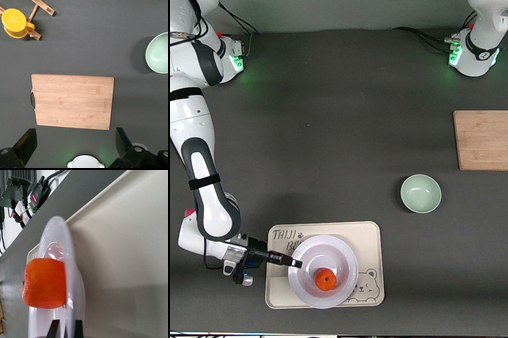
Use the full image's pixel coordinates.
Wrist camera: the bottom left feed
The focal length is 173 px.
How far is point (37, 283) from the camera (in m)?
0.19
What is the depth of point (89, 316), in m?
0.21
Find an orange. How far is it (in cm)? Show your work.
Position in the image: (44, 283)
Edges: (44, 258), (44, 308)
Size in the image = 308 − 258 = 50 px
True size ≈ 5.9 cm
Depth = focal length × true size / size in the image = 173 × 5.9 / 50 = 20.4 cm
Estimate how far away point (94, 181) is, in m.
0.20
